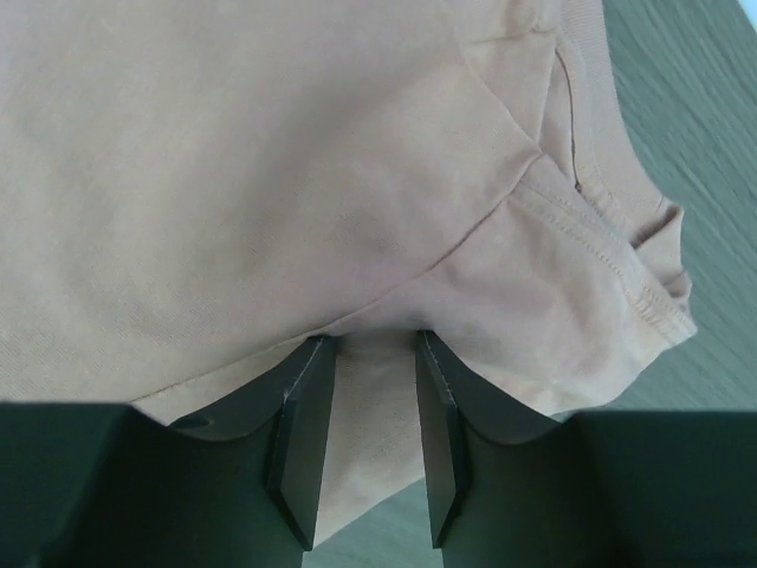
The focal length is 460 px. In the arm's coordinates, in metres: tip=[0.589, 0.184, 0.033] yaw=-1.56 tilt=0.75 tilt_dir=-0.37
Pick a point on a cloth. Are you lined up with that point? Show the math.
Cloth: at (238, 180)
Spot straight below the gripper: (369, 336)
Gap right in the image: about -0.038 m
Gap up in the image: about 0.049 m
Image right, in the arm's axes = (cos(yaw), sin(yaw)) = (cos(-1.56), sin(-1.56)) = (0.011, -1.000)
Image up, in the arm's axes = (-sin(yaw), cos(yaw)) = (1.000, 0.011)
Move = gap right * image right + gap up * image up = -0.038 * (0.011, -1.000) + 0.049 * (1.000, 0.011) = (0.049, 0.039) m
Target = tip + move = (0.589, 0.184) + (0.049, 0.039) = (0.638, 0.223) m
Length of the move = sqrt(0.049^2 + 0.039^2) = 0.063 m
Lined up (within 0.02 m)? 0.063 >= 0.02, so no
